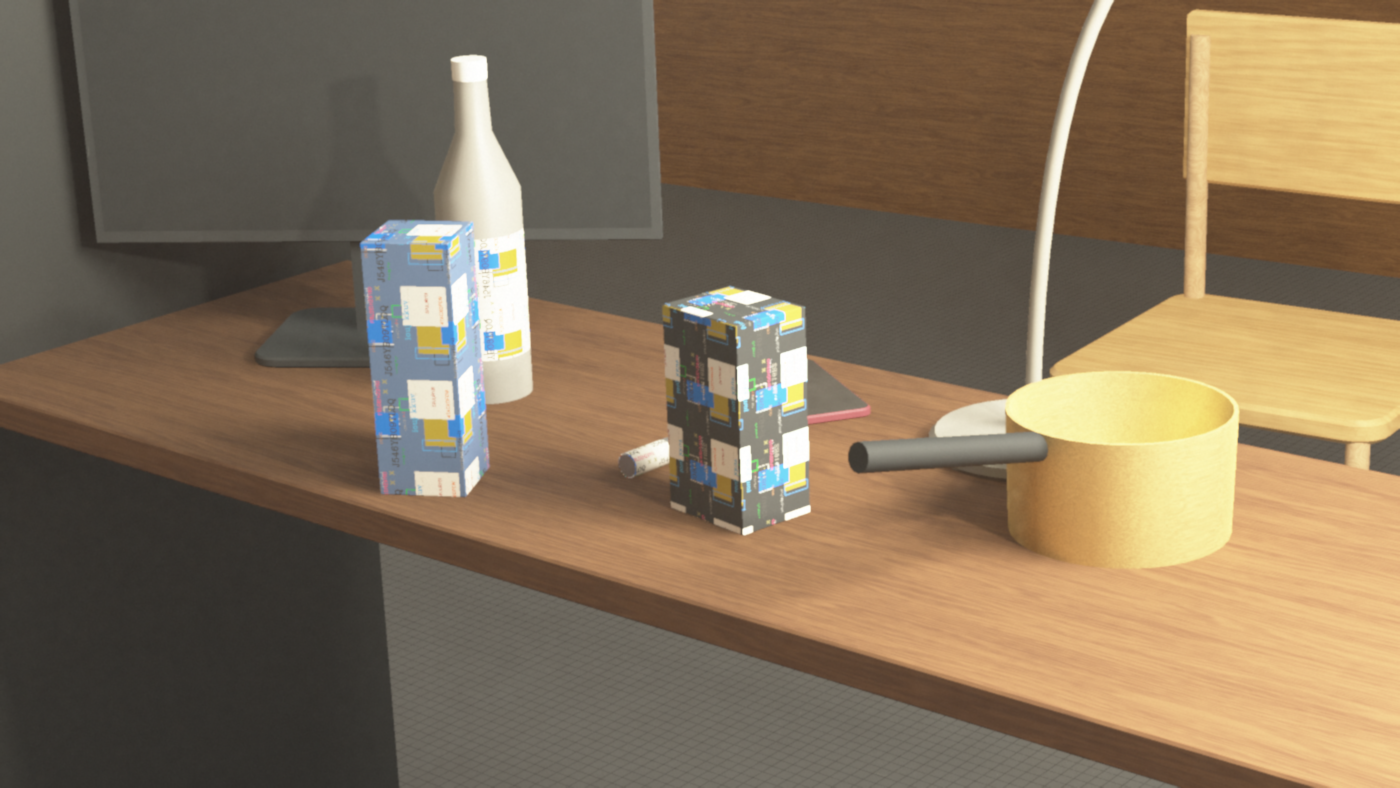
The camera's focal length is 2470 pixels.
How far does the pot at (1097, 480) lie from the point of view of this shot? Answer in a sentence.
Measured from the camera, the pot at (1097, 480) is 1.8 meters away.
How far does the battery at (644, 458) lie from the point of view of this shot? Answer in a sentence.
Measured from the camera, the battery at (644, 458) is 2.0 meters away.
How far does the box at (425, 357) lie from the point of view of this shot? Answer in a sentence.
Measured from the camera, the box at (425, 357) is 1.9 meters away.
